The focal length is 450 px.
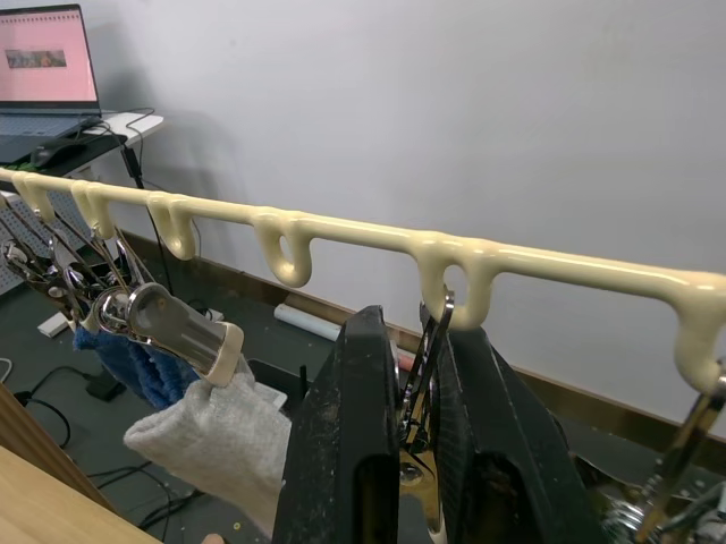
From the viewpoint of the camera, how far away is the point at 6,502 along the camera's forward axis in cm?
30.3

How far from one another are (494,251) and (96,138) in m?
1.067

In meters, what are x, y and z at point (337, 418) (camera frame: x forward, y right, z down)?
(0.064, -0.004, 0.022)

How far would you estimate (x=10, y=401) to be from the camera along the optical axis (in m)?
0.424

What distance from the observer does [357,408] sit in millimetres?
65

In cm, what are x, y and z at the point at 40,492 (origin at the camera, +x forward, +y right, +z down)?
(30.5, -22.8, 15.6)

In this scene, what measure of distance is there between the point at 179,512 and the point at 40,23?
3.607 feet

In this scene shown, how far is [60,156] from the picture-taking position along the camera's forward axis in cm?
86.8

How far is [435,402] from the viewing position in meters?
0.079

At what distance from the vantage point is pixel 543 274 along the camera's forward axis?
7.4cm

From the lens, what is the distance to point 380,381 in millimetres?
70

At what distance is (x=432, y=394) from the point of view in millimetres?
80

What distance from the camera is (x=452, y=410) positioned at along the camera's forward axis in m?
0.070

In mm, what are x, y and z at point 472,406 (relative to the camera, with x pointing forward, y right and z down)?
(66, 16, 20)
